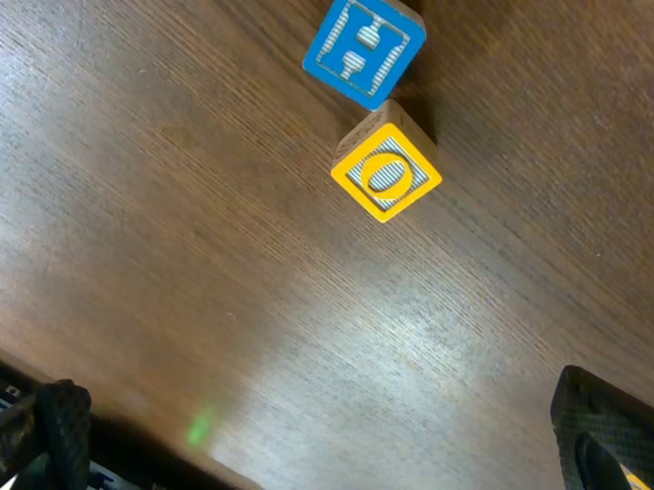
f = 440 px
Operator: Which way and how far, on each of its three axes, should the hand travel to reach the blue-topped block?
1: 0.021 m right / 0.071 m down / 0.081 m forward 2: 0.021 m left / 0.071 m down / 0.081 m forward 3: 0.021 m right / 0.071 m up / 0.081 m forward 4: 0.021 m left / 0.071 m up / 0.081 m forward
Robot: 3
